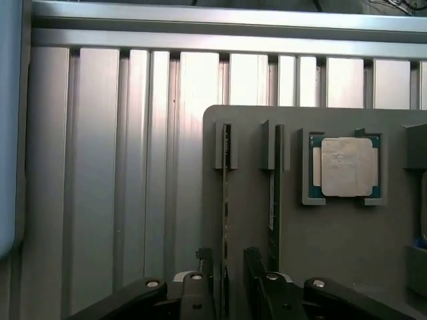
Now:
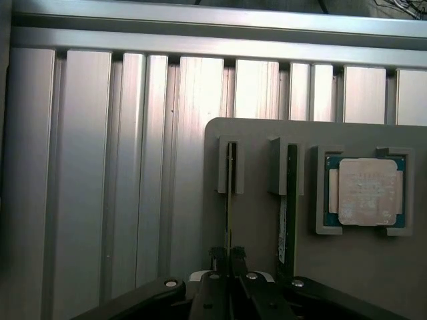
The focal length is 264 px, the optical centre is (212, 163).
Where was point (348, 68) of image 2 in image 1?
[330, 59]
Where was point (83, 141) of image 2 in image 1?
[96, 128]
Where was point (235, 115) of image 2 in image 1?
[230, 103]
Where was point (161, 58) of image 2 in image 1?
[163, 53]
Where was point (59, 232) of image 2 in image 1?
[77, 209]
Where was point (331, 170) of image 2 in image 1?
[314, 148]
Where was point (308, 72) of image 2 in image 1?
[294, 64]
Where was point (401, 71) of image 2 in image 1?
[377, 61]
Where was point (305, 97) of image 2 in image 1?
[292, 86]
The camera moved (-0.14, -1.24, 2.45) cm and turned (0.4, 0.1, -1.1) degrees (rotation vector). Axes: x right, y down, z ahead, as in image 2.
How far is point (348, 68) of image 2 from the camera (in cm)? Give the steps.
In image 1: (330, 59)
Lens distortion: small
With the camera's turn undone = (330, 59) rotated by (-0.4, -0.1, 1.1) degrees = (331, 63)
Parallax in x = 331 − 348 = -17 px
Pixels from centre = 331 − 212 = 119 px
Depth = (focal length × move right − pixels from centre × move ahead) / parallax = (264 × (-0.14) − 119 × 2.45) / (-17) = (-36.96 − 291.55) / (-17) = -328.51 / (-17) = 19.3 cm
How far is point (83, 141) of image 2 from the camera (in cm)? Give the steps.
In image 1: (96, 128)
Lens distortion: small
With the camera's turn undone = (96, 128) rotated by (-0.4, -0.1, 1.1) degrees = (96, 128)
Parallax in x = 96 − 83 = 13 px
Pixels from centre = 96 − 212 = -116 px
Depth = (focal length × move right − pixels from centre × move ahead) / parallax = (264 × (-0.14) − (-116) × 2.45) / 13 = (-36.96 − (-284.2)) / 13 = 247.24 / 13 = 19.0 cm
